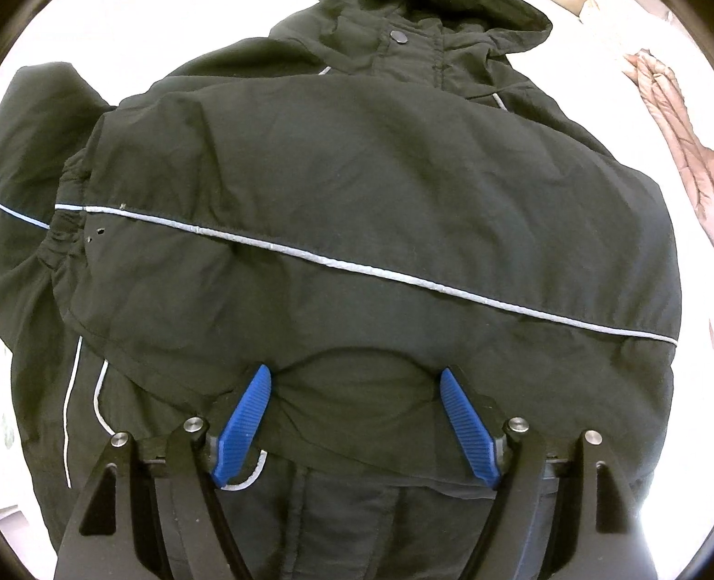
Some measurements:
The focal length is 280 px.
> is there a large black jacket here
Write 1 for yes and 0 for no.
1
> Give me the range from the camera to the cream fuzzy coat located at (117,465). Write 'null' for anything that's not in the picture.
null
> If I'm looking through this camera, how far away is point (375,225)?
Around 119 mm
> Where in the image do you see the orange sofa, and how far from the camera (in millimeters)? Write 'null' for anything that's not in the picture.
null
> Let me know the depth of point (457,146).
Around 122 mm
